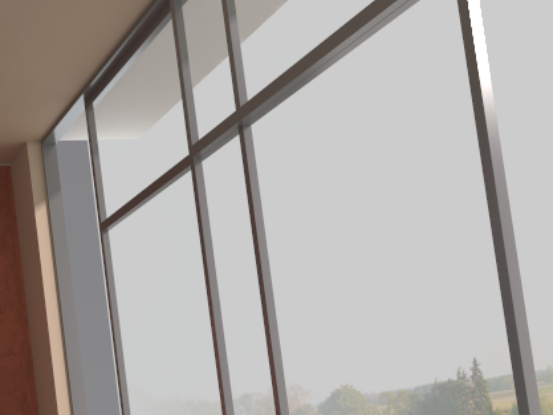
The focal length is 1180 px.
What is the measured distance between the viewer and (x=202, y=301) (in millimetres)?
25198

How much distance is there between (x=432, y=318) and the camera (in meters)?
23.7

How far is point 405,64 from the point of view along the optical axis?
968 inches

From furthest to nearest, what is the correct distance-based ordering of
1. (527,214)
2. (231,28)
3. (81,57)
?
(527,214)
(81,57)
(231,28)

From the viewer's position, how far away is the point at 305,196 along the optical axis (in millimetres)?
24835

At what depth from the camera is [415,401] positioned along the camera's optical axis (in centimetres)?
2360

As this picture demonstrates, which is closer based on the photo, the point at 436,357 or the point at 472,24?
the point at 472,24

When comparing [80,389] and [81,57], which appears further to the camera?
[80,389]

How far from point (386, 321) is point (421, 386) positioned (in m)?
1.51

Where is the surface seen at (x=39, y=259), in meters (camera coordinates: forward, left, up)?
(7.58, 1.50, -0.33)

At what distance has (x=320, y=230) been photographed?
80.9ft

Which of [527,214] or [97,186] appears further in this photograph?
[527,214]

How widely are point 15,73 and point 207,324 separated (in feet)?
62.6

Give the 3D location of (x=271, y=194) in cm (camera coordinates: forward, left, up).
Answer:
(2506, 10, 27)

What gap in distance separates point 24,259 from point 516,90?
17.4 meters

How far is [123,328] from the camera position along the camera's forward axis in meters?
25.6

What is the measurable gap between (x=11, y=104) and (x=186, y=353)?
61.3 ft

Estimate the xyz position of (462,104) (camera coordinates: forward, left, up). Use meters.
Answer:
(24.13, -3.81, 2.11)

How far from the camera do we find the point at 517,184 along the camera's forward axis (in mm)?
23576

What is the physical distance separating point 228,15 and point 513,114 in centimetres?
1968

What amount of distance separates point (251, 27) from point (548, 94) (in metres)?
18.6

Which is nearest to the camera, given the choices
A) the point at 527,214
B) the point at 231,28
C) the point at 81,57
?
the point at 231,28

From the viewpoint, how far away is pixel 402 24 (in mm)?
24713
